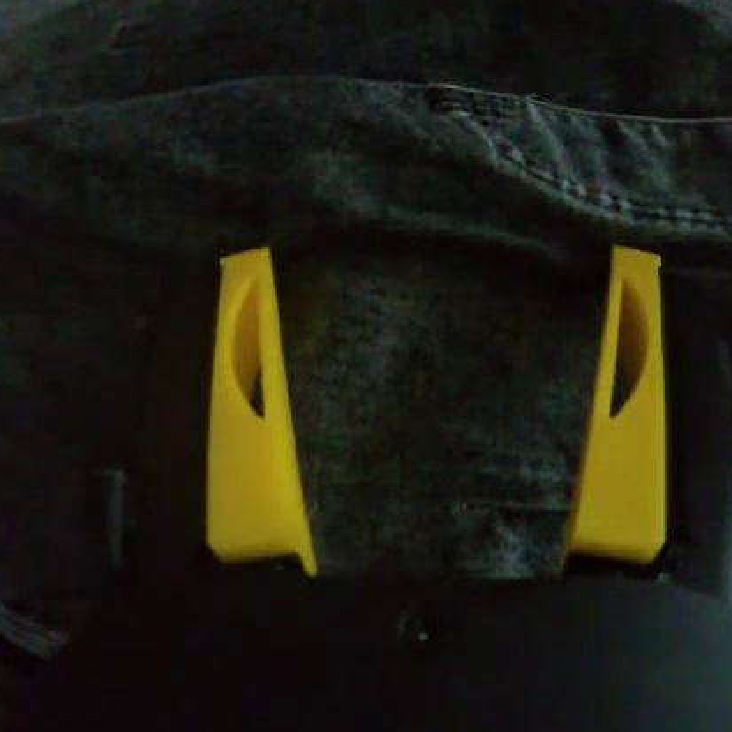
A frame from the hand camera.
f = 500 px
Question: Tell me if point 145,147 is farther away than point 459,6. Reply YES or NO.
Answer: NO

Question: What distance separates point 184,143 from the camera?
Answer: 20.7 cm

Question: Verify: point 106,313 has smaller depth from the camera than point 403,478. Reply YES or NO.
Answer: NO

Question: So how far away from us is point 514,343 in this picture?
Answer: 19.8 cm

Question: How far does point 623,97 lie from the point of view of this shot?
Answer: 20.4 cm

